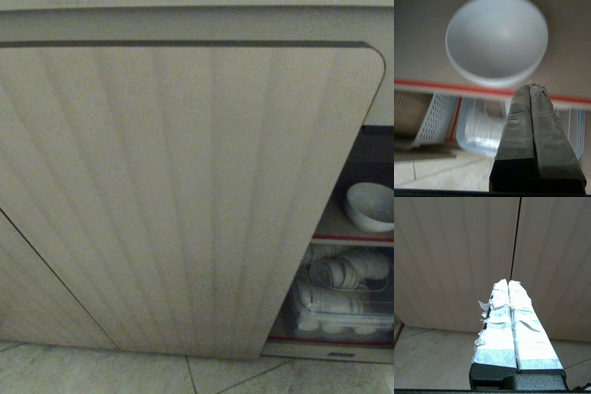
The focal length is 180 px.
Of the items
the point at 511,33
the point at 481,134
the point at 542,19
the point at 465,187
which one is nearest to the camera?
the point at 542,19

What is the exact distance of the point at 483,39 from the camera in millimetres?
251

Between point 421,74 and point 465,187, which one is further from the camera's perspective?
point 465,187

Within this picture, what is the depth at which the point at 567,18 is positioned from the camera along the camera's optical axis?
0.273 meters

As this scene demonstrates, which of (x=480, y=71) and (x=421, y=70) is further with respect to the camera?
(x=421, y=70)

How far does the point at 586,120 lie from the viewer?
43.3cm

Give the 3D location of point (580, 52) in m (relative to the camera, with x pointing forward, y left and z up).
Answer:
(0.251, -0.132, 0.070)

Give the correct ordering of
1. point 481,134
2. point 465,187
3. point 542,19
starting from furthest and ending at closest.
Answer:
point 465,187 > point 481,134 > point 542,19

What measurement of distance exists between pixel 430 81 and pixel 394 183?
667 mm

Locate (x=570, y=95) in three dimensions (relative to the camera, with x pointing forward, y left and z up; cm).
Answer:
(23.2, -10.6, 0.4)

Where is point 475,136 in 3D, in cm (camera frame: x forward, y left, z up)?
(43.8, 3.9, -9.1)

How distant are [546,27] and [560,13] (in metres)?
0.104

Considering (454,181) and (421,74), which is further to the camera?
(454,181)

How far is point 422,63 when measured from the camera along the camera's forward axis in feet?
0.926

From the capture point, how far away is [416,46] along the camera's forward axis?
0.959 feet

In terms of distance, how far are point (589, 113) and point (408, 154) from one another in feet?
1.445

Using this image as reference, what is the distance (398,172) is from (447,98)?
398 millimetres

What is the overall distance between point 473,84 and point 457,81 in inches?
0.99

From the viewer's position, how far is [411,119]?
0.472m

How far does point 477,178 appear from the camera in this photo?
2.277 feet

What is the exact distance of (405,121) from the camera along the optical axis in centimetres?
45.9

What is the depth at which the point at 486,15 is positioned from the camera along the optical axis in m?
0.247

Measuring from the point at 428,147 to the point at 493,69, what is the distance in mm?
467
